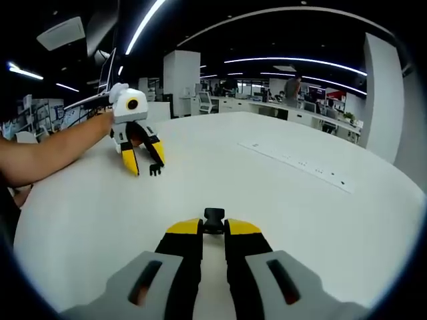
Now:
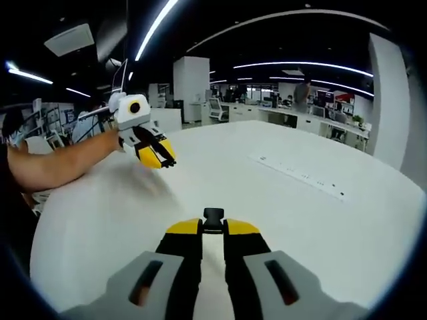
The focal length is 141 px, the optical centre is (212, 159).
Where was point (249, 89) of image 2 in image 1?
[239, 84]
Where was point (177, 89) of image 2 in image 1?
[167, 83]
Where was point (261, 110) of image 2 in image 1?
[252, 104]
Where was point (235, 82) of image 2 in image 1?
[226, 77]
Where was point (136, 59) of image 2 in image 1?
[126, 53]
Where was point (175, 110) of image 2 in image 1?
[164, 103]
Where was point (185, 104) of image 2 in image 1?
[175, 98]
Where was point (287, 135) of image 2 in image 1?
[279, 125]
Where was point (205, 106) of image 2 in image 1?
[194, 100]
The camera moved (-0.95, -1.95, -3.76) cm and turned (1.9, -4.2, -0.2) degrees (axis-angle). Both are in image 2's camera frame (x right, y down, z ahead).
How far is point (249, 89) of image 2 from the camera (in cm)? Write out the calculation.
In image 1: (239, 84)
Lens distortion: too large to triangulate
Depth ≈ 472.8 cm
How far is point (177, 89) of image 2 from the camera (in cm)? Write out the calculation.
In image 1: (167, 83)
Lens distortion: too large to triangulate
Depth ≈ 448.3 cm
